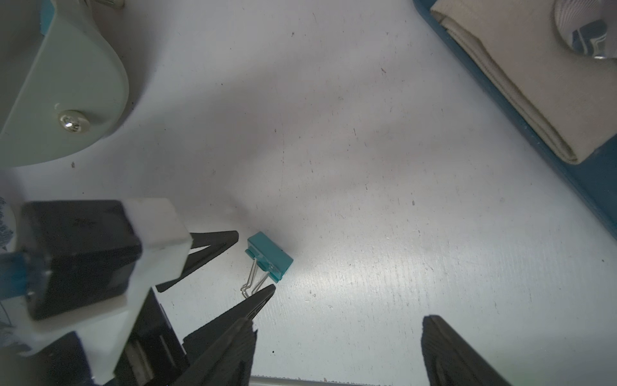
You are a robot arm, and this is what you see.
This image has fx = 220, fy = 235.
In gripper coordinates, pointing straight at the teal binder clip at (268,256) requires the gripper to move down.
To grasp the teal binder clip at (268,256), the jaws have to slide left.
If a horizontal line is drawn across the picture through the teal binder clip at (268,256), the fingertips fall below it.
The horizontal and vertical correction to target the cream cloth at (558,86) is 14.5 cm right and 8.6 cm up.
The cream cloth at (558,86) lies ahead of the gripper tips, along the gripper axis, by 8.9 cm.
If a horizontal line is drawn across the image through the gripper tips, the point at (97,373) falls below it.
